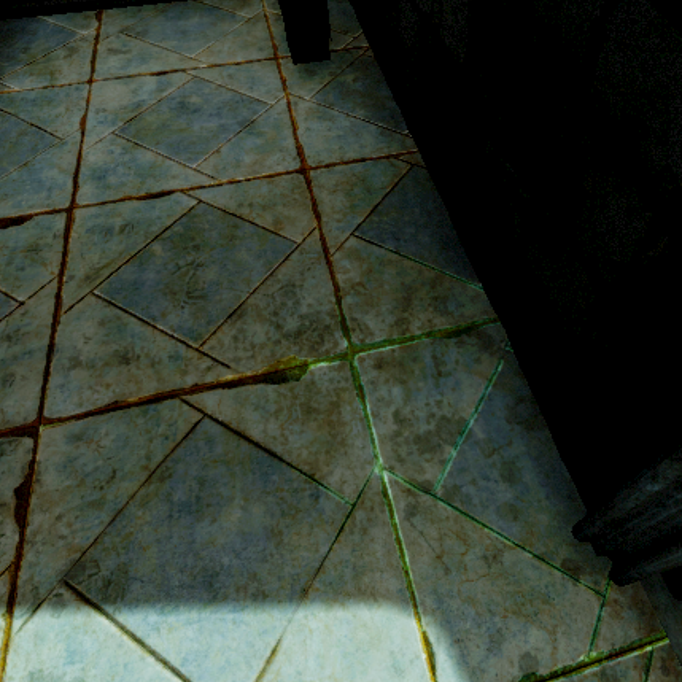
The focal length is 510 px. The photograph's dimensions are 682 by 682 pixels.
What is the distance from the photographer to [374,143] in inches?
112

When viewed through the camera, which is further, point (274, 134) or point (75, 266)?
point (274, 134)

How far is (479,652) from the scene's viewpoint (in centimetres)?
158

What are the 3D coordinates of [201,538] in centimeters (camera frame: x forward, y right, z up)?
(183, -45, -64)

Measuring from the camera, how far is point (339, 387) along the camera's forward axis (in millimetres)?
2070

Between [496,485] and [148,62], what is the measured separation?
136 inches

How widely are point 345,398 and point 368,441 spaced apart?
0.20 metres

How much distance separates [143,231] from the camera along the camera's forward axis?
2.60 metres

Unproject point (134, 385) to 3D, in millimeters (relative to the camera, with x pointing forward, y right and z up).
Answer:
(2152, -807, -163)

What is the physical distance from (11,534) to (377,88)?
291cm

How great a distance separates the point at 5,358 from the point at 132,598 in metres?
1.15

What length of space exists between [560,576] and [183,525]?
1.26 meters

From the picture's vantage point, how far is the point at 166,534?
185 centimetres

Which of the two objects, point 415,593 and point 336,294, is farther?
point 336,294

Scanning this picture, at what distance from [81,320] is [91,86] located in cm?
189

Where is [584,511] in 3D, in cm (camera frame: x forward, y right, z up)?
(175, 85, -58)

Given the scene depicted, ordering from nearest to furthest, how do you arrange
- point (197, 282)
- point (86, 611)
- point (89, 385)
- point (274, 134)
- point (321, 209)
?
point (86, 611)
point (89, 385)
point (197, 282)
point (321, 209)
point (274, 134)

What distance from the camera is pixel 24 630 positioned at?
1744 millimetres

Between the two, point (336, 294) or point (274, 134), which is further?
point (274, 134)

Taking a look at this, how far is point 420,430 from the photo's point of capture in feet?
6.39

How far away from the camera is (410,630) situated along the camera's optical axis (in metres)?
1.63

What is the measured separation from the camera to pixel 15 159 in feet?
9.72

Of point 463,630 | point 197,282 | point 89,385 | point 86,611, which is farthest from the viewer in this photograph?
point 197,282
